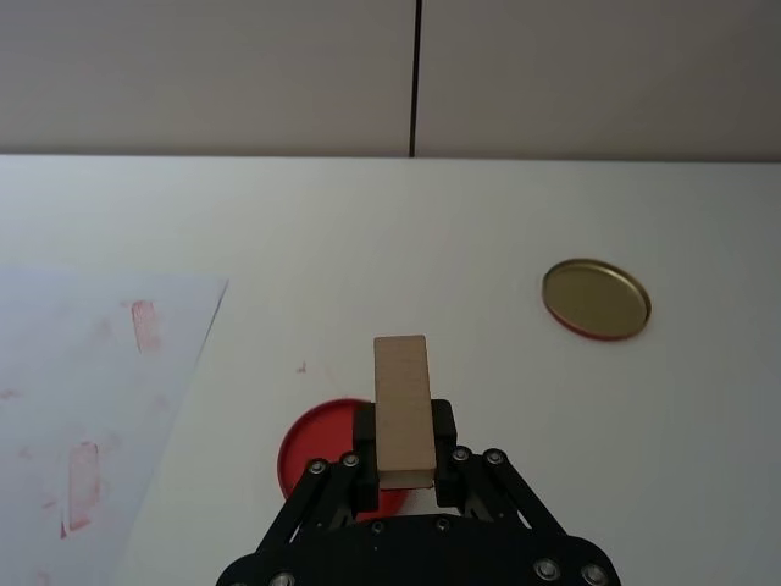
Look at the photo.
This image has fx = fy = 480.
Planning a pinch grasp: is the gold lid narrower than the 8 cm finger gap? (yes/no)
Yes
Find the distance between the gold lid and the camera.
Around 30.8 cm
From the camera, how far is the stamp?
Around 15.7 cm
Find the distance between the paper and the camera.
Around 26.9 cm
